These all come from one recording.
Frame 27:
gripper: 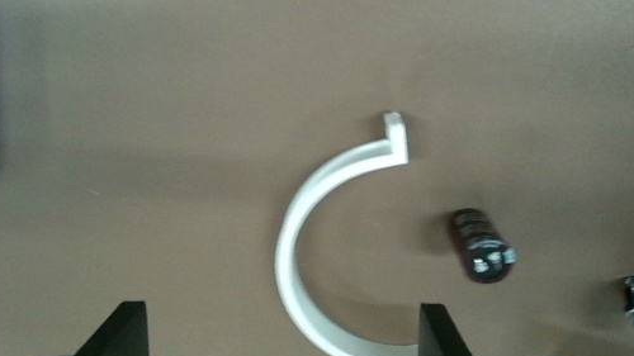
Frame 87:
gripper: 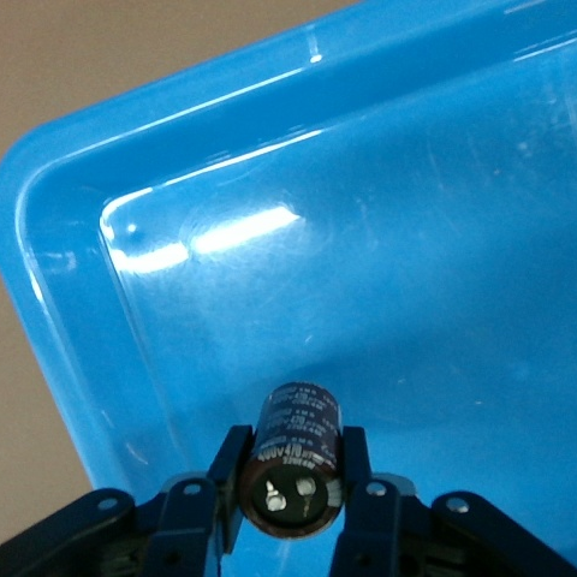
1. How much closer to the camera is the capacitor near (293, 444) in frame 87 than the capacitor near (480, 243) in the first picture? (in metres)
0.154
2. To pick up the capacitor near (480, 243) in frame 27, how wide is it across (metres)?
0.027
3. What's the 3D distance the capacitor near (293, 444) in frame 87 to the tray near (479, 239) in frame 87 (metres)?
0.099
